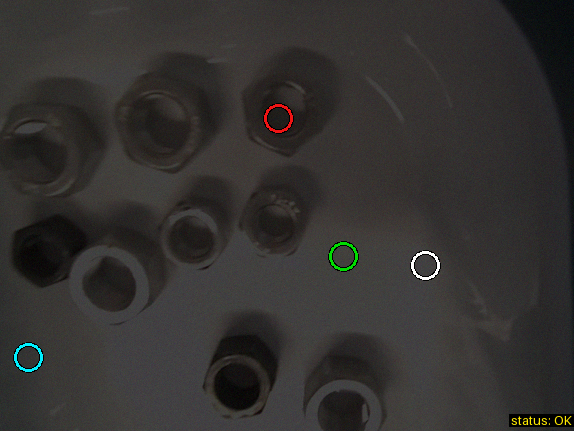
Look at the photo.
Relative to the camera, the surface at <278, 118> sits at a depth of fourteen centimetres.
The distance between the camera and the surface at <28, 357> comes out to sixteen centimetres.
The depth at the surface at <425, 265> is fifteen centimetres.
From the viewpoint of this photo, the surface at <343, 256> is fifteen centimetres away.
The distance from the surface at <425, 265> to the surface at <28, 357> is thirteen centimetres.
